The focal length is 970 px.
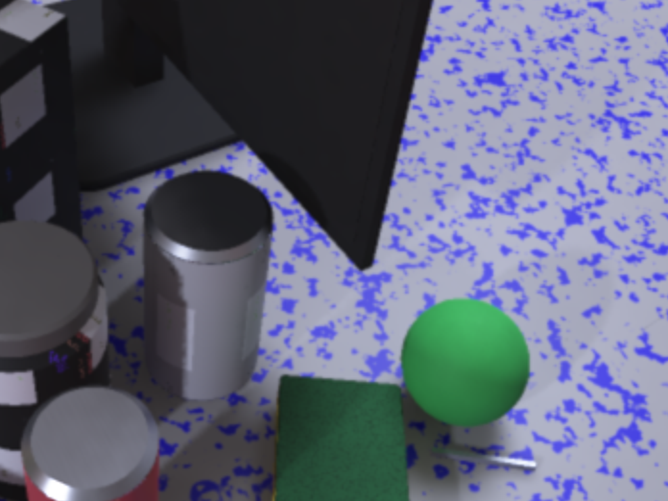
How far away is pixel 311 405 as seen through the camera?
532 millimetres

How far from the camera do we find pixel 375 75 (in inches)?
17.48

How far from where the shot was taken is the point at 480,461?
1.798 feet

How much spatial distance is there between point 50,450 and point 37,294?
0.252ft

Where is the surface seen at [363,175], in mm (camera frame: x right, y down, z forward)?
(14, -37, 483)

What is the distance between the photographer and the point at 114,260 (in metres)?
0.615

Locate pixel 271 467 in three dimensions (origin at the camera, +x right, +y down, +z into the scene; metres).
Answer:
(-0.034, 0.116, 0.531)

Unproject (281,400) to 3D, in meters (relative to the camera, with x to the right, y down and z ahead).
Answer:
(-0.029, 0.080, 0.531)

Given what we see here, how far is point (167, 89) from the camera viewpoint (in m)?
0.726

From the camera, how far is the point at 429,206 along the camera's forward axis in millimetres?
687

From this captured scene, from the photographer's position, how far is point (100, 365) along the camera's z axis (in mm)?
454

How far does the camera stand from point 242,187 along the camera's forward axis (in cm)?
49.9

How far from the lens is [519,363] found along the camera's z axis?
1.736 ft
